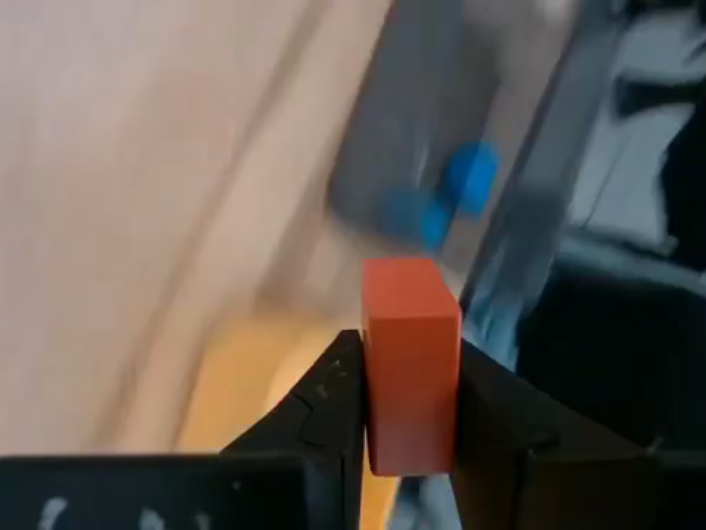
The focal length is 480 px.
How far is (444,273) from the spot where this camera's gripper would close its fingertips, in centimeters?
26.7

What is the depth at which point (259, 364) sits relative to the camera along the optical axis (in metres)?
0.265

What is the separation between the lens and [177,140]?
212mm

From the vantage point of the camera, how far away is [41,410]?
7.64 inches

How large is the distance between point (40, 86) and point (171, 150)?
0.053m

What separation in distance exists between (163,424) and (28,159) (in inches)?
5.27

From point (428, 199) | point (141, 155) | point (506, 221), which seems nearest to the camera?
point (141, 155)

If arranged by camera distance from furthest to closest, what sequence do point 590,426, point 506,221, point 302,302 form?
point 506,221 > point 302,302 > point 590,426

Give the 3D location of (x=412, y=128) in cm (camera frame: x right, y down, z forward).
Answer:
(3.9, -8.9, 31.4)

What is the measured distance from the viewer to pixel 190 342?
0.235 metres

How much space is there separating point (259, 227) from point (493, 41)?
0.235m

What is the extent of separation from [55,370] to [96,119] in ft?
0.339

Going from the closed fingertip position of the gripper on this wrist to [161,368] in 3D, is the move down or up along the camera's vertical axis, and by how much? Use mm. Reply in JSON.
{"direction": "down", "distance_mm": 29}

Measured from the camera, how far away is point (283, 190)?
0.255 m

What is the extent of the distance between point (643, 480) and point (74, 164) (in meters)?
0.207

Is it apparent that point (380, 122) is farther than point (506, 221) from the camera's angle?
No

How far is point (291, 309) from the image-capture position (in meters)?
0.275

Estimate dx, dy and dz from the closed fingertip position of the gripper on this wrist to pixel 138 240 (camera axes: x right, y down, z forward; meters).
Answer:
(-0.104, -0.031, 0.099)

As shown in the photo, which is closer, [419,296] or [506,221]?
[419,296]

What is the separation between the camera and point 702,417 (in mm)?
494

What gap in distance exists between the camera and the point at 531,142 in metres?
0.423

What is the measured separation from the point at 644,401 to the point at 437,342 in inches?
21.31

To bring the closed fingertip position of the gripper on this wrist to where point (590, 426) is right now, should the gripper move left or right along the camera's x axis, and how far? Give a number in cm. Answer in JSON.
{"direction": "right", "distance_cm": 2.1}

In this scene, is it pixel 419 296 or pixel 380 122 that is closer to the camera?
pixel 419 296

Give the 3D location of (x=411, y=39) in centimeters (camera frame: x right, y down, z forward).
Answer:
(3.6, -14.1, 29.7)

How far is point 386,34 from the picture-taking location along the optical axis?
28.2 cm

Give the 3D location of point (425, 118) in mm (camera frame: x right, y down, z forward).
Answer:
(49, -98, 320)
